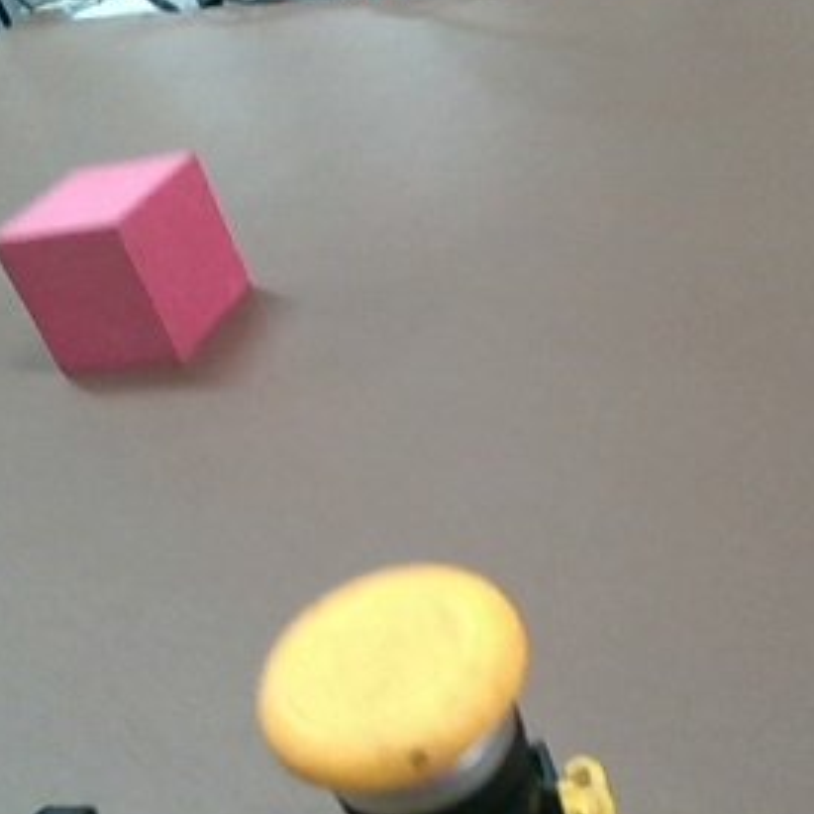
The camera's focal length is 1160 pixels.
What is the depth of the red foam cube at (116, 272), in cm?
43.3
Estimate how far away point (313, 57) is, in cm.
75.0
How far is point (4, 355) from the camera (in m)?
0.484
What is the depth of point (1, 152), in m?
0.772
